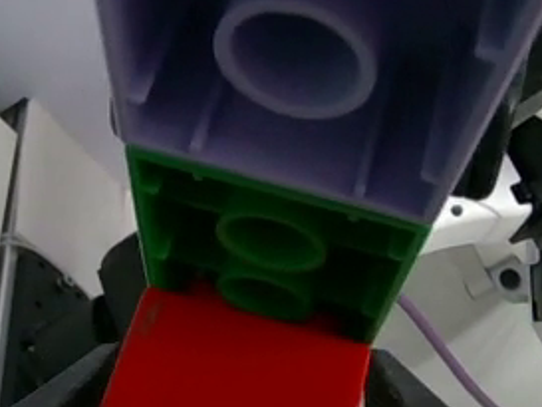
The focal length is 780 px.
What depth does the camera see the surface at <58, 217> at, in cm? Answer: Estimated at 63.7 cm.
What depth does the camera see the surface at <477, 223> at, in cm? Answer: Estimated at 49.0 cm.
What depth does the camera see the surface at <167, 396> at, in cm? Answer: Estimated at 10.9 cm.
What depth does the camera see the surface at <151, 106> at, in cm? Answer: Estimated at 8.0 cm.
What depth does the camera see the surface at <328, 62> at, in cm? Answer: Estimated at 7.3 cm.
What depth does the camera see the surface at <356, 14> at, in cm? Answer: Estimated at 6.5 cm.
